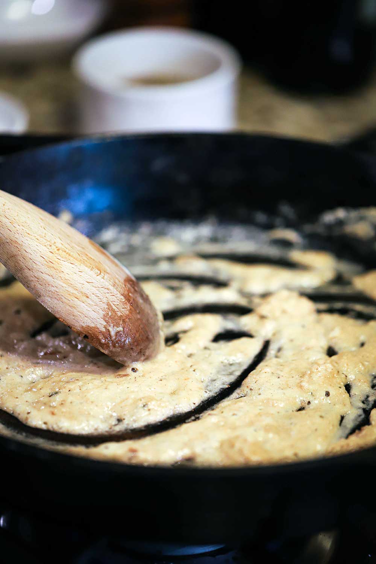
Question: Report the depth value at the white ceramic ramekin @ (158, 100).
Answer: 45.7 cm

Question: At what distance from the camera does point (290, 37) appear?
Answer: 55.6 cm

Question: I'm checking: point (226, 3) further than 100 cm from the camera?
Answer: No

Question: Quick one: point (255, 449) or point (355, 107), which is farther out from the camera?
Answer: Point (355, 107)

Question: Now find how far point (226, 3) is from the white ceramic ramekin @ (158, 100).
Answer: 19.1 cm

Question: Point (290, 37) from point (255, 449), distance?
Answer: 34.3 cm

